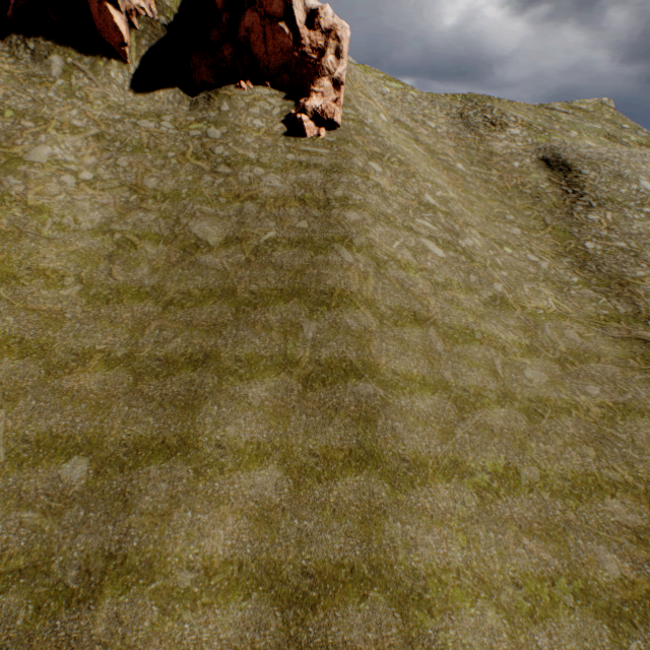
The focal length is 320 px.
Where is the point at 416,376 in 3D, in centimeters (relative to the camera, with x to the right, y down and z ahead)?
(363, 203, 1284)

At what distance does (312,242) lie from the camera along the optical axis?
50.9ft

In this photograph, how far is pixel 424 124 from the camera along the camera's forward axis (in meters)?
33.1

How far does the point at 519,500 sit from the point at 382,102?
3537 cm

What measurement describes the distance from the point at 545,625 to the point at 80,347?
17.1 meters

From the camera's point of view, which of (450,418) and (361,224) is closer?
(450,418)

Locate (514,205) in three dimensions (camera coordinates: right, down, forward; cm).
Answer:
(1529, -963, 2623)

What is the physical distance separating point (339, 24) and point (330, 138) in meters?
9.27

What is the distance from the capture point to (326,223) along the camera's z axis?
53.1 feet

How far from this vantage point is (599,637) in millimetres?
8828

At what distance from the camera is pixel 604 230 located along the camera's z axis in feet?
76.9

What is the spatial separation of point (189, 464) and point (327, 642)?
5782 mm

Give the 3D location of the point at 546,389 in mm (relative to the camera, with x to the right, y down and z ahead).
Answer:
(9671, 2811, 14164)

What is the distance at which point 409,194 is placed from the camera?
1994 cm

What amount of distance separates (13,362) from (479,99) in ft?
170

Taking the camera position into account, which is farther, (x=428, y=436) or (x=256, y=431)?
(x=428, y=436)

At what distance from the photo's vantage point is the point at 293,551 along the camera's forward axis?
902 centimetres

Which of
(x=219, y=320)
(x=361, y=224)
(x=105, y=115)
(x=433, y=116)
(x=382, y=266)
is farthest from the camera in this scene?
(x=433, y=116)

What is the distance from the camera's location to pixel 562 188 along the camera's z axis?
27.6m

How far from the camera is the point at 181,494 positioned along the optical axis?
9398 mm

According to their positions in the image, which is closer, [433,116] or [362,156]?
[362,156]

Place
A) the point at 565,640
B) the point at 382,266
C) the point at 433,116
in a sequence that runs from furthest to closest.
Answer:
1. the point at 433,116
2. the point at 382,266
3. the point at 565,640

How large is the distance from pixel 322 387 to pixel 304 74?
22.4 metres
